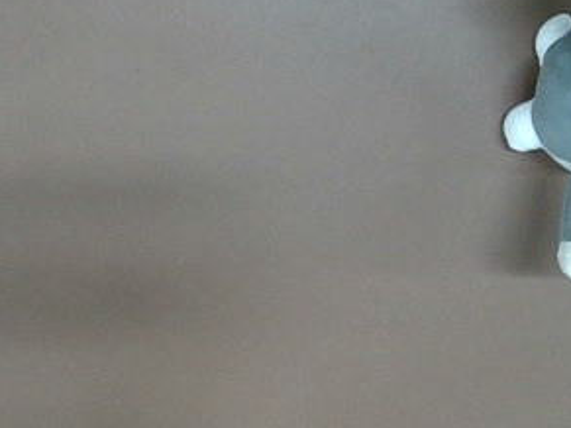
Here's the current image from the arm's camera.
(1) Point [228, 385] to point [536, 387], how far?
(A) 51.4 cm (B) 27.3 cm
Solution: (B) 27.3 cm
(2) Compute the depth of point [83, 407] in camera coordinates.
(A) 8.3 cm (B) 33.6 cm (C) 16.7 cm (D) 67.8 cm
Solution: (D) 67.8 cm
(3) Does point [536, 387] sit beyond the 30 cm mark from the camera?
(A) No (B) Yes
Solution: (B) Yes
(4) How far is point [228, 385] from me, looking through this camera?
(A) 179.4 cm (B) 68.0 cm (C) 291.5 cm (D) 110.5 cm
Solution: (B) 68.0 cm
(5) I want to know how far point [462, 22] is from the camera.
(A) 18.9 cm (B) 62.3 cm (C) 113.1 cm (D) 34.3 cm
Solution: (B) 62.3 cm
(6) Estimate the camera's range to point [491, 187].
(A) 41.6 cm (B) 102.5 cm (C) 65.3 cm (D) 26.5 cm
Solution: (C) 65.3 cm
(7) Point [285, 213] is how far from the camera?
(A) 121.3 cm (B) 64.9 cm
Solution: (B) 64.9 cm
